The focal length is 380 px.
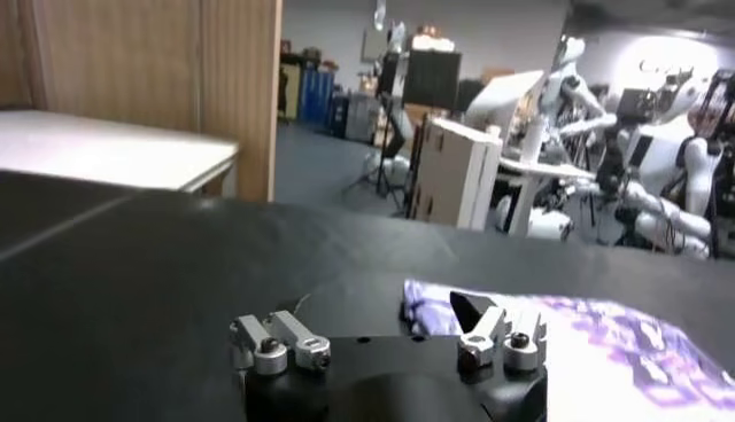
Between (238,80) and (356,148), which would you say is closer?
(238,80)

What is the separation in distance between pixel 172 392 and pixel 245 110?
1055mm

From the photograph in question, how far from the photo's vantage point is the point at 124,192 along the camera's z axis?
63.0 cm

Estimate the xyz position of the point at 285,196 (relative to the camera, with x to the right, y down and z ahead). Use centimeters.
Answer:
(-71.8, -13.9, 330.3)

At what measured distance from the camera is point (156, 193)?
0.645 meters

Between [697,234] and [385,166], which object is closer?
[697,234]

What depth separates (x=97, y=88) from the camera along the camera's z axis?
134.7 cm

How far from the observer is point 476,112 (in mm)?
2858

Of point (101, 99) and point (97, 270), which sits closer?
point (97, 270)

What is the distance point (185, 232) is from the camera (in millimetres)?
526

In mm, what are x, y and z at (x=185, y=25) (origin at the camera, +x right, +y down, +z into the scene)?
(-645, -662, 1325)

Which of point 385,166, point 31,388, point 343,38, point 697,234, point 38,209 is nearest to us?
point 31,388

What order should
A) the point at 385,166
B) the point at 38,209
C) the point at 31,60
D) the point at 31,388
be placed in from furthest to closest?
the point at 385,166, the point at 31,60, the point at 38,209, the point at 31,388

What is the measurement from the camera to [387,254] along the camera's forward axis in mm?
552

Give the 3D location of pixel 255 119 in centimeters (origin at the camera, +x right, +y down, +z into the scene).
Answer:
(-34.4, -28.5, 115.8)

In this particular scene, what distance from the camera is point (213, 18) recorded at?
50.38 inches

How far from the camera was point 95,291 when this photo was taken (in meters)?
0.372

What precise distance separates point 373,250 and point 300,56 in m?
7.205

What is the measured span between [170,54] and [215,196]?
0.978 meters

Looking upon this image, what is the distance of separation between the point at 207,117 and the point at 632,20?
792.9 cm

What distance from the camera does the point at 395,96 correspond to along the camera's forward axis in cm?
325.7

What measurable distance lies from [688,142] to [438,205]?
120.8 centimetres

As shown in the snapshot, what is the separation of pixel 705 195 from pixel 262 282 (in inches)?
81.53
